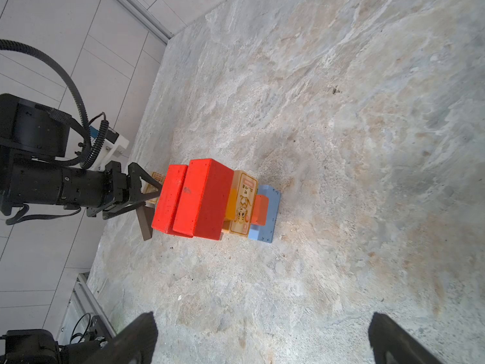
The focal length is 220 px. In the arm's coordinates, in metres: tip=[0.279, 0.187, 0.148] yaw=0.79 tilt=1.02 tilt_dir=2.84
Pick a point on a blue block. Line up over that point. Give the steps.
Blue block: at (260, 233)
Spot straight below the gripper: (350, 311)
Offset right in the picture ≈ -0.079 m
Offset up in the picture ≈ 0.074 m
Picture right, in the arm's axes = (cos(yaw), sin(yaw)) = (cos(0.79), sin(0.79)) = (0.704, 0.710)
Picture up, in the arm's axes = (-sin(yaw), cos(yaw)) = (-0.710, 0.704)
Move = offset right × picture right + offset up × picture up = -0.079 × (0.704, 0.710) + 0.074 × (-0.710, 0.704) = (-0.108, -0.004) m
Goal = tip + move = (0.279, 0.187) + (-0.108, -0.004) = (0.171, 0.183) m
Distance to move = √((-0.108)² + (-0.004)²) = 0.108 m
Lined up to begin with (within 0.02 m)? 0.108 ≥ 0.02, so no
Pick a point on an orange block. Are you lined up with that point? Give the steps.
Orange block: at (200, 214)
Spot straight below the gripper: (350, 311)
Offset right in the picture ≈ -0.069 m
Offset up in the picture ≈ 0.068 m
Picture right, in the arm's axes = (cos(yaw), sin(yaw)) = (cos(0.79), sin(0.79)) = (0.704, 0.710)
Picture up, in the arm's axes = (-sin(yaw), cos(yaw)) = (-0.710, 0.704)
Move = offset right × picture right + offset up × picture up = -0.069 × (0.704, 0.710) + 0.068 × (-0.710, 0.704) = (-0.097, -0.001) m
Goal = tip + move = (0.279, 0.187) + (-0.097, -0.001) = (0.182, 0.186) m
Distance to move = √((-0.097)² + (-0.001)²) = 0.097 m
Lined up (within 0.02 m)? 0.097 ≥ 0.02, so no
